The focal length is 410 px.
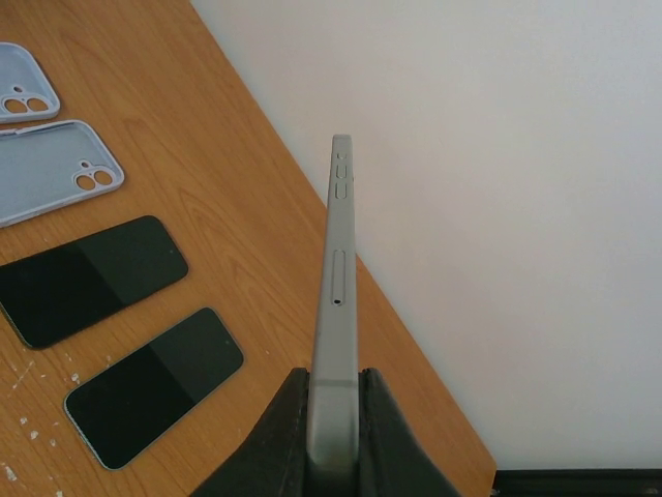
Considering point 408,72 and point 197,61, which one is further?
point 197,61

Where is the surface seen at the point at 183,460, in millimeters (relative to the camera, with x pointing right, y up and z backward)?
(-125, -181, -340)

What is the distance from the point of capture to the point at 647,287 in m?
0.441

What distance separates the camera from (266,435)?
0.065 m

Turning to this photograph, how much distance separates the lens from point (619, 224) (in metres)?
0.429

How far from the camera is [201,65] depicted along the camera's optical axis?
0.540 metres

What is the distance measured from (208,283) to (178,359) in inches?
3.43

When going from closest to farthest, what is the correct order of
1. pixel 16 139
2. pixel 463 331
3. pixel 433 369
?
pixel 16 139 < pixel 463 331 < pixel 433 369

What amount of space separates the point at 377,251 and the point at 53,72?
43.7cm

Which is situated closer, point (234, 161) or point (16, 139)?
point (16, 139)

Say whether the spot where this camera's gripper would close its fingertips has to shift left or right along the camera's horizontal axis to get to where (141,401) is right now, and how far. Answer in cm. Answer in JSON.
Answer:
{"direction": "left", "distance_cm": 15.7}

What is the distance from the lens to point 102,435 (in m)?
0.304

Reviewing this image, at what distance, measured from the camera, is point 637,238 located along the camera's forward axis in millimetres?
426

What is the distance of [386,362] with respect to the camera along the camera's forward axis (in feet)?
1.829

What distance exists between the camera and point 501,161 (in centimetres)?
46.2

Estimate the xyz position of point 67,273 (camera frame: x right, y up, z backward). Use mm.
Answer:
(-217, -23, -331)

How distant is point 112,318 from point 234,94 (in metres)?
0.353

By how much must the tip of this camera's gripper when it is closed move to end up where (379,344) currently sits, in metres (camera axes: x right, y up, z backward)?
(0.066, -0.103, -0.467)

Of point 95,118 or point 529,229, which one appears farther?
point 529,229

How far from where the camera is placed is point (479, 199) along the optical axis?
0.493m

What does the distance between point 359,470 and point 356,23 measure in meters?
0.512

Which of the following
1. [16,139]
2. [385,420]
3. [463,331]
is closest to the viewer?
[385,420]

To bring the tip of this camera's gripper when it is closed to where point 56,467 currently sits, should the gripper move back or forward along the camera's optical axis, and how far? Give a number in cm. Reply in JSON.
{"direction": "forward", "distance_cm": 18.9}

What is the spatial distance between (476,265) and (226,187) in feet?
1.097

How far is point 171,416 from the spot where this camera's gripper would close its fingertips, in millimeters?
301

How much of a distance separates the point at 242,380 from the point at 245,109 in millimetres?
364

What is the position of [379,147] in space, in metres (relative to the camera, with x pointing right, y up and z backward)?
(0.063, 0.129, -0.530)
